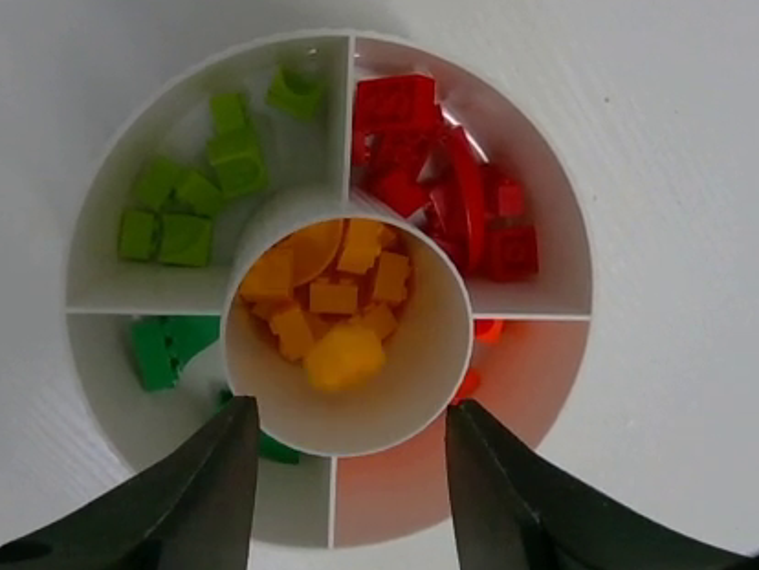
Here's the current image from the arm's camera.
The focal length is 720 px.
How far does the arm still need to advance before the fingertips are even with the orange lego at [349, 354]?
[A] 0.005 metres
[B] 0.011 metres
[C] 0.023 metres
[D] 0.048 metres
[D] 0.048 metres
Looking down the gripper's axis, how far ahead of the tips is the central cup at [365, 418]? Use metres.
0.023 metres
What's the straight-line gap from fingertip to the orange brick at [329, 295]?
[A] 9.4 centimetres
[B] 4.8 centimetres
[A] 9.4 centimetres
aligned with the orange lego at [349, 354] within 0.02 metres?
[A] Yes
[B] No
[B] No
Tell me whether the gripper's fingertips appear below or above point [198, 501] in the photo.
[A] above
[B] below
[A] above
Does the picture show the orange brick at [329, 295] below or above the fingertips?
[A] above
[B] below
[A] above
